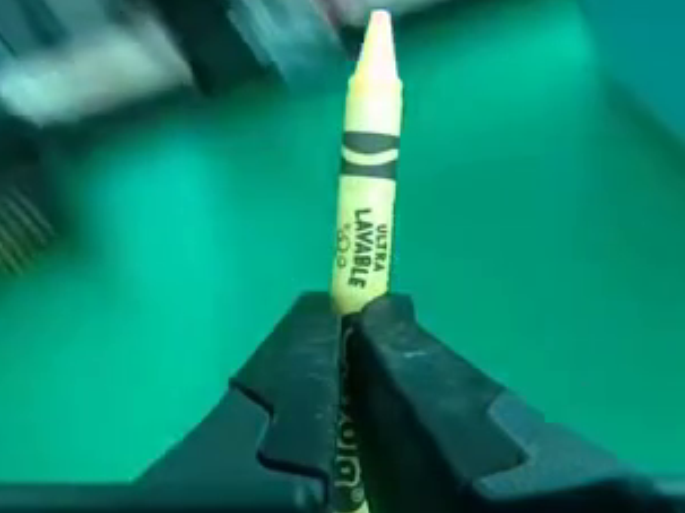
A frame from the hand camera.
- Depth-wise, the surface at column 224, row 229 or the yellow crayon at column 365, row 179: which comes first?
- The yellow crayon at column 365, row 179
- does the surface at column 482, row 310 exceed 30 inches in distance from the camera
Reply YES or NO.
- NO
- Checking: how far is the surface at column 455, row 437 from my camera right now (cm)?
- 6.8 centimetres
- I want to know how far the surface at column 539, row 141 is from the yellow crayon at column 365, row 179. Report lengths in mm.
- 348 millimetres
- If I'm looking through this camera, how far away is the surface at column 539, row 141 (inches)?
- 16.7 inches
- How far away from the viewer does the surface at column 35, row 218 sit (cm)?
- 45.2 centimetres
